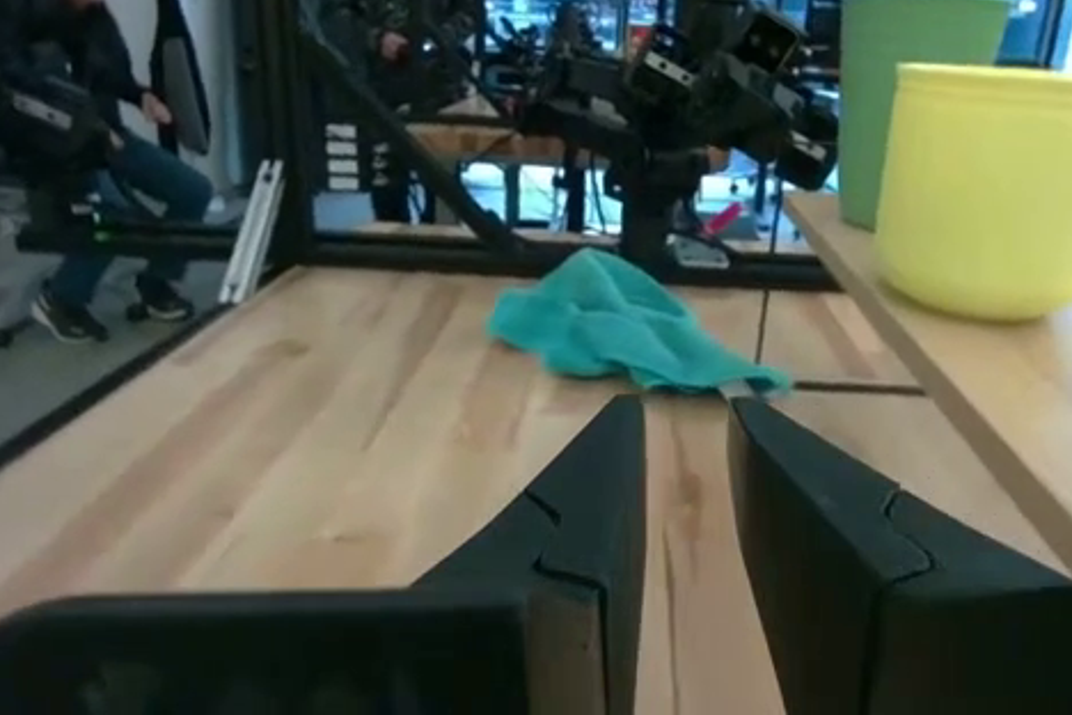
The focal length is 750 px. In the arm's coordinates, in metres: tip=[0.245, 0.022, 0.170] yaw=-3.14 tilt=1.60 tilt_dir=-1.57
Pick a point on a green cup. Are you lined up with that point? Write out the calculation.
Green cup: at (940, 28)
Spot straight below the gripper: below the picture
Offset right in the picture ~ 0.134 m
Offset up in the picture ~ 0.290 m
Picture right, in the arm's axes = (cos(yaw), sin(yaw)) = (cos(-3.14), sin(-3.14)) = (-1.000, -0.002)
Picture up, in the arm's axes = (-sin(yaw), cos(yaw)) = (0.002, -1.000)
Move = offset right * picture right + offset up * picture up = 0.134 * (-1.000, -0.002) + 0.290 * (0.002, -1.000) = (-0.133, -0.290) m
Goal = tip + move = (0.245, 0.022) + (-0.133, -0.290) = (0.112, -0.268) m
Length of the move = sqrt((-0.133)**2 + (-0.290)**2) = 0.319 m
Lined up (within 0.02 m)? 0.319 >= 0.02, so no
